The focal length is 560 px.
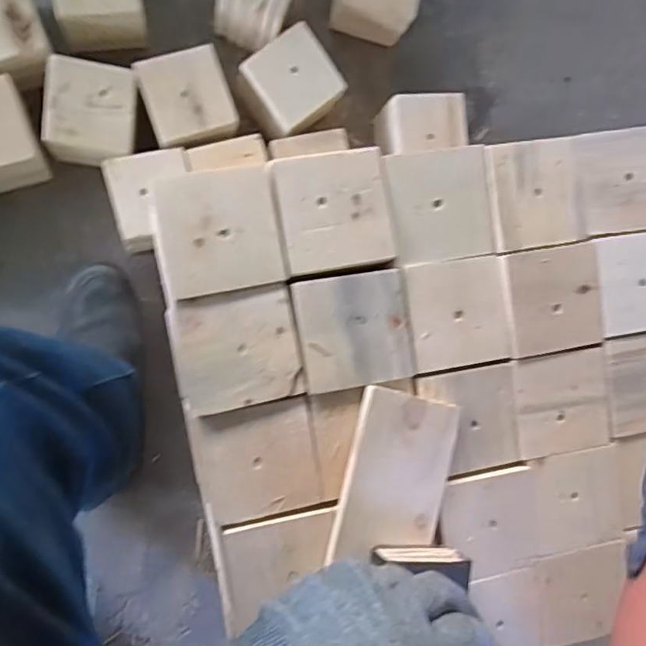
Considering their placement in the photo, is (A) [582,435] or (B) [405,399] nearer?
(B) [405,399]

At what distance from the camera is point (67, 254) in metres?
0.703

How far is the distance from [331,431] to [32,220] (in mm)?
494

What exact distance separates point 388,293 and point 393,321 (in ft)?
0.078

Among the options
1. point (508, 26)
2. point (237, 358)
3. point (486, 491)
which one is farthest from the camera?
point (508, 26)

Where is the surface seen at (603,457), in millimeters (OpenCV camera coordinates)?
(260, 127, 521)

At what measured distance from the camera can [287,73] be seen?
70.0 cm

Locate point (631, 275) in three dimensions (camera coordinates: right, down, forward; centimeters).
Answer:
(28.3, -4.1, 53.4)

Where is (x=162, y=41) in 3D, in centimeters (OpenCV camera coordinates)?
(-20.2, -34.6, 72.5)

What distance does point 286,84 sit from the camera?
69.9cm

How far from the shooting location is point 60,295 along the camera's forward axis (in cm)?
66.0

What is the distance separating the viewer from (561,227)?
1.687 ft

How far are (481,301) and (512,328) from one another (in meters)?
0.038

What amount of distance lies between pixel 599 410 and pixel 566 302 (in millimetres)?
107

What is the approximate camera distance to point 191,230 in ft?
1.387

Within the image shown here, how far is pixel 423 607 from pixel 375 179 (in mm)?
329

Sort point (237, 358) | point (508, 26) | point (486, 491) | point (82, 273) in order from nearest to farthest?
point (237, 358)
point (486, 491)
point (82, 273)
point (508, 26)

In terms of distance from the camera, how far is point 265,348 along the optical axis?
1.435 ft

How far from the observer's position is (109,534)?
0.665 meters

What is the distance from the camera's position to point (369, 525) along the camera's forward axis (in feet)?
1.431

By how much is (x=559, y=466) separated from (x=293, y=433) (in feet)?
0.830

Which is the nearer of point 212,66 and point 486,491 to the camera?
point 486,491

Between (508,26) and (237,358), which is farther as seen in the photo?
(508,26)
